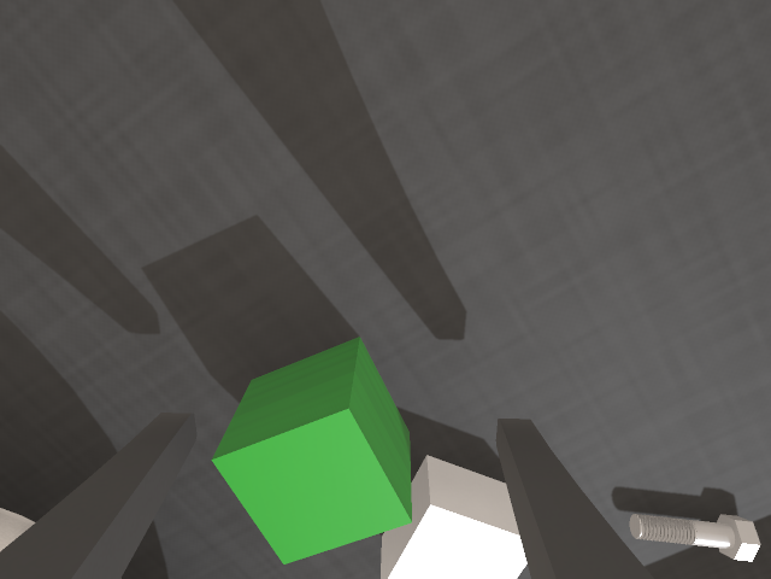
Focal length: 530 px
Q: What side-to-side motion aligns the claw with pixel (125, 188) in centimeters?
A: left by 4.6 cm
Q: Lateral shift needed to align the end effector with the block at (454, 528) in centimeters?
A: right by 2.4 cm
Q: What's the distance to the bolt from the camera position in centimeters?
A: 13.1 cm
Q: If I want the fingers aimed exactly at the bolt, how do I shift them without going forward in centimeters?
A: right by 9.1 cm, down by 3.7 cm
Q: does the gripper need to shift right to line up with pixel (292, 144)
A: nope
Q: Next target pixel (727, 123): what gripper-frame move gets the fingertips there in centimeters?
A: right by 7.4 cm, up by 6.0 cm, forward by 1.4 cm
Q: How far are you from the cube at (319, 454)? Measure from the fingertips. Give it in centimeters.
A: 1.4 cm
Q: Guess how far the block at (454, 528) is from the lens. Give it in centimeters.
A: 11.9 cm
